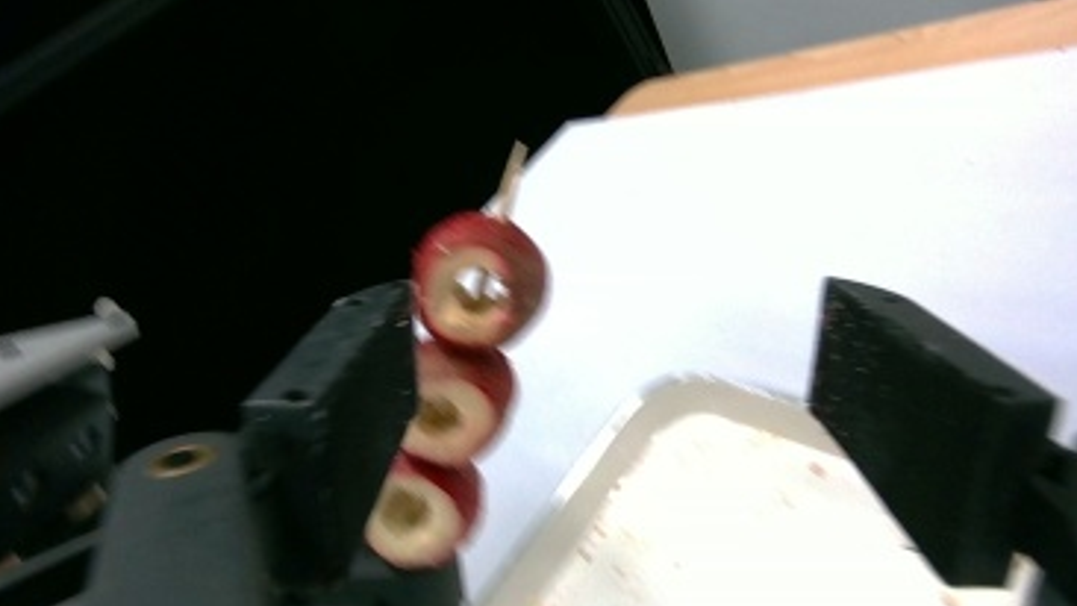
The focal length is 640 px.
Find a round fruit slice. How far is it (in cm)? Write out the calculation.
Pixel: (422, 522)
Opposite edges: (403, 566), (444, 468)
Apparent size = sqrt((444 - 403)**2 + (566 - 468)**2) = 106 px
Physical size ~ 2.6 cm
Distance = focal length * physical size / apparent size = 640 * 2.6 / 106 = 15.7 cm
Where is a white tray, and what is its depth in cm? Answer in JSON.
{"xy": [678, 545], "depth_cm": 22.6}
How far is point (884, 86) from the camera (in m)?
0.374
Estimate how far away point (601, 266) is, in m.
0.406
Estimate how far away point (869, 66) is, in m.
0.426
